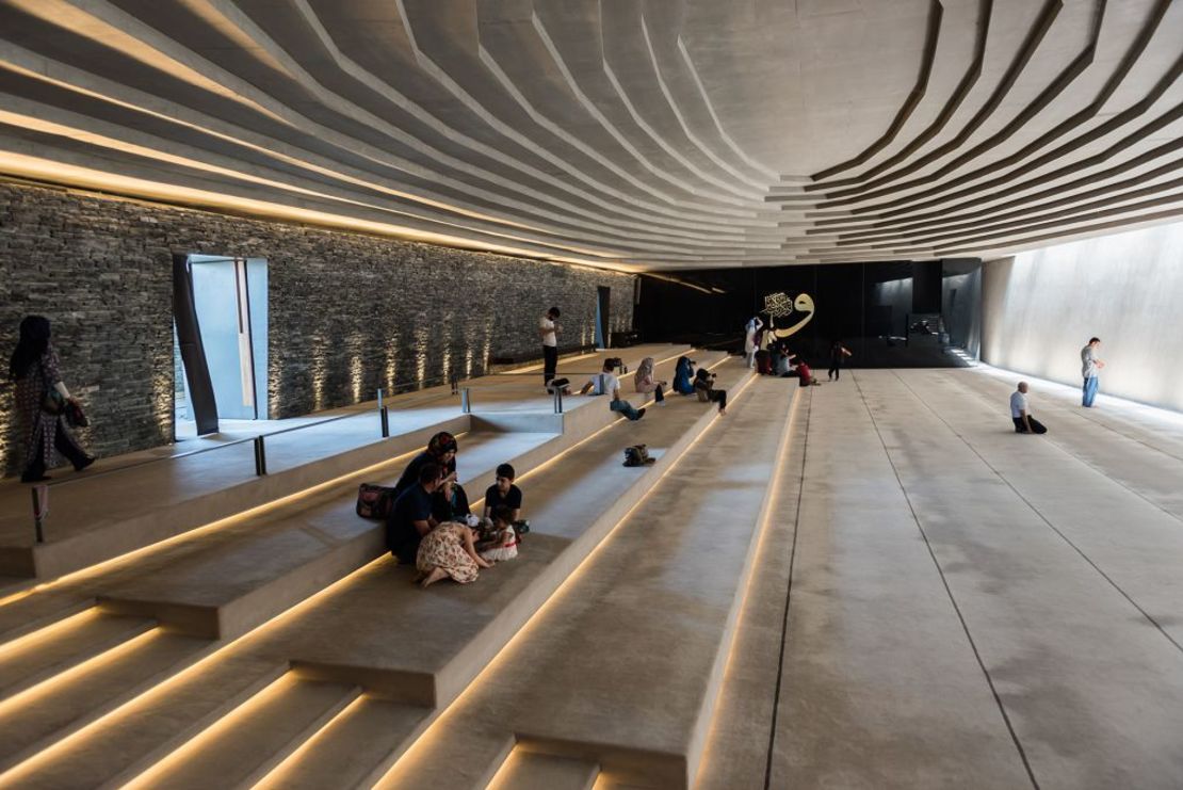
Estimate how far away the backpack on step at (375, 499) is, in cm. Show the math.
Endpoints: (356, 500), (393, 500)
True size: about 26.6 cm
Apparent size = 393 - 356 = 37 px
Focal length: about 790 px
Depth = focal length * true size / apparent size = 790 * 26.6 / 37 = 567.9 cm
